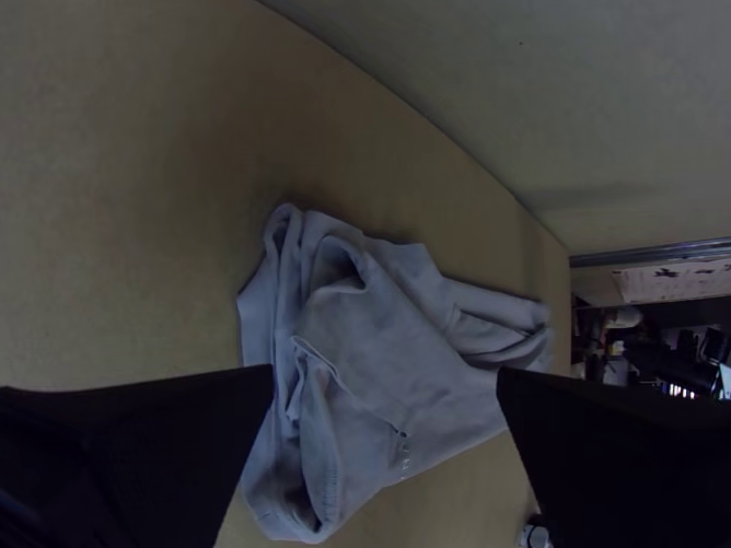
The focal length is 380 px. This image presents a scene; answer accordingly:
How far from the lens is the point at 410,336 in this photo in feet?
0.974

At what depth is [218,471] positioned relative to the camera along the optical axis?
0.236ft

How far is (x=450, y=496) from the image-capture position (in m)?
0.393

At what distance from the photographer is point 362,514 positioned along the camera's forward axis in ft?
0.934

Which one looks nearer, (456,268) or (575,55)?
(575,55)

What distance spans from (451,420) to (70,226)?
0.387 m

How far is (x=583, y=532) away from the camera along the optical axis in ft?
0.179

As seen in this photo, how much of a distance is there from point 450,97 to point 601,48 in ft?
0.614

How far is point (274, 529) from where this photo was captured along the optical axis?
0.209 meters

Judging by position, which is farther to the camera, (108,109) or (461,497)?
(461,497)

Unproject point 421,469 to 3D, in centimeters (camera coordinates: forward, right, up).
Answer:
(34.0, 5.4, -19.7)

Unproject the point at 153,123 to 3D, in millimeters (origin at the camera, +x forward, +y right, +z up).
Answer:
(185, -125, 89)

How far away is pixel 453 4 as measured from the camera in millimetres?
264

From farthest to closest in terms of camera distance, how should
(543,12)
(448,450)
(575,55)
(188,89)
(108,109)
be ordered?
(448,450) → (575,55) → (543,12) → (188,89) → (108,109)

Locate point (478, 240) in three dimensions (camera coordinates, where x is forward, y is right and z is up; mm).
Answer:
(492, 151, 46)

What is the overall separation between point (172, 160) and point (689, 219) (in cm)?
99.0

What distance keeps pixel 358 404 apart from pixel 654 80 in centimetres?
46.1

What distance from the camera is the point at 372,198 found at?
0.332 metres

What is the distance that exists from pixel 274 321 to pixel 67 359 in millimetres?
131

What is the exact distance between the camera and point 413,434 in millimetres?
334

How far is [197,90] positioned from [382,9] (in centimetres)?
18.3

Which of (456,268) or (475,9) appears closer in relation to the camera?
(475,9)

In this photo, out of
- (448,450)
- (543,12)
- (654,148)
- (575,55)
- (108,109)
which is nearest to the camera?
(108,109)
